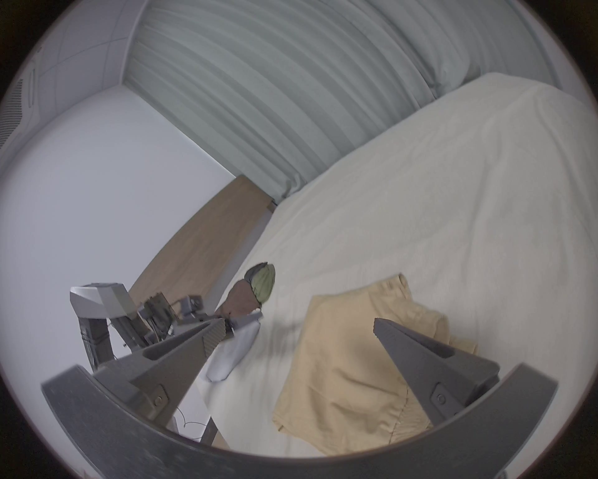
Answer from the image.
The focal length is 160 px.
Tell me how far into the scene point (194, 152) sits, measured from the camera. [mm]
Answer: Approx. 1210 mm
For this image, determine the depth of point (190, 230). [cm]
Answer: Approx. 97 cm
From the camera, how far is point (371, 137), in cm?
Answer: Approx. 90 cm
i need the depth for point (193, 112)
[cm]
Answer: Approx. 101 cm
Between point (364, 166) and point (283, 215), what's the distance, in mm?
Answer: Approx. 620 mm
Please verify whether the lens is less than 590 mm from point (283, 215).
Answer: No
